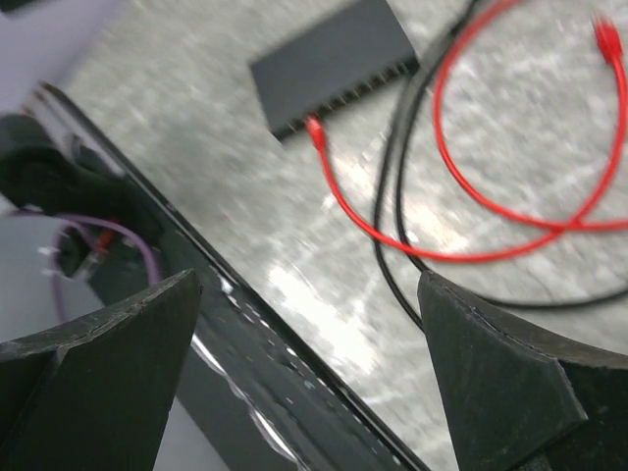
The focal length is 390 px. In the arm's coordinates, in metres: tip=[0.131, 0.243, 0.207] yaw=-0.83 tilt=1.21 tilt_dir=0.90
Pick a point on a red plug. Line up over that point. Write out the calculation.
Red plug: at (606, 34)
Where the gripper would land: (410, 320)
Gap right in the image ~ 0.176 m
Gap up in the image ~ 0.219 m
Image right, in the arm's axes = (cos(yaw), sin(yaw)) = (cos(-0.83), sin(-0.83)) = (0.675, -0.738)
Image up, in the arm's axes = (-sin(yaw), cos(yaw)) = (0.738, 0.675)
Move = gap right * image right + gap up * image up = 0.176 * (0.675, -0.738) + 0.219 * (0.738, 0.675) = (0.280, 0.018) m
Goal = tip + move = (0.131, 0.243) + (0.280, 0.018) = (0.411, 0.261) m
Length of the move = sqrt(0.280**2 + 0.018**2) = 0.281 m
Already lined up (within 0.02 m)? 0.281 >= 0.02, so no
